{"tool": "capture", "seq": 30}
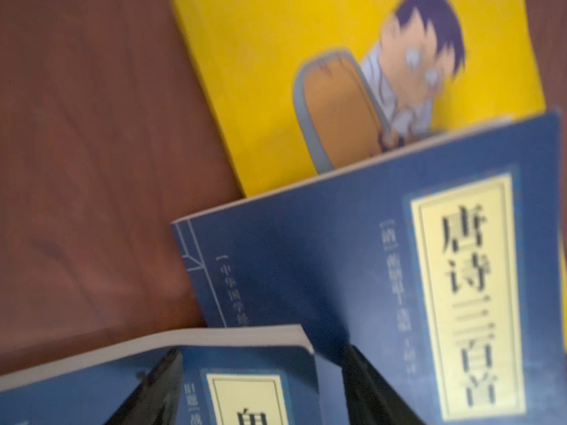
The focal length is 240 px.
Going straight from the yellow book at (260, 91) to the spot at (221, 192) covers 4.1 centimeters.
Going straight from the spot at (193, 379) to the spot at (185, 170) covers 7.9 centimeters.
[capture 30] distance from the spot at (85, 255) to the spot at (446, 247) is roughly 13.4 centimeters
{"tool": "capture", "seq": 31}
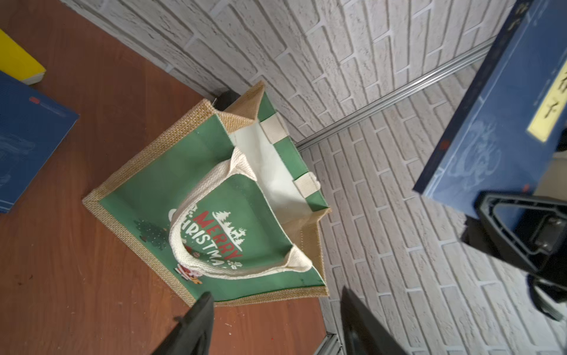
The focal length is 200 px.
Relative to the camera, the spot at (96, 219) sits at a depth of 26.9 centimeters.
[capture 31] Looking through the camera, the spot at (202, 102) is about 16.6 centimeters away.
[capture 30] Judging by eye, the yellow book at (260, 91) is 9.4 centimeters from the camera.
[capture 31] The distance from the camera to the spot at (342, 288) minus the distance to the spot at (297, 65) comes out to 17.7 centimeters.
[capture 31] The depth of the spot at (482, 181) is 18.1 centimeters.
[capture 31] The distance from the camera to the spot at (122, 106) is 34.9 centimeters.
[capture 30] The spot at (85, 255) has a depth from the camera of 8.8 centimeters.
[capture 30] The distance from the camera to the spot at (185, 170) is 9.5 centimeters.
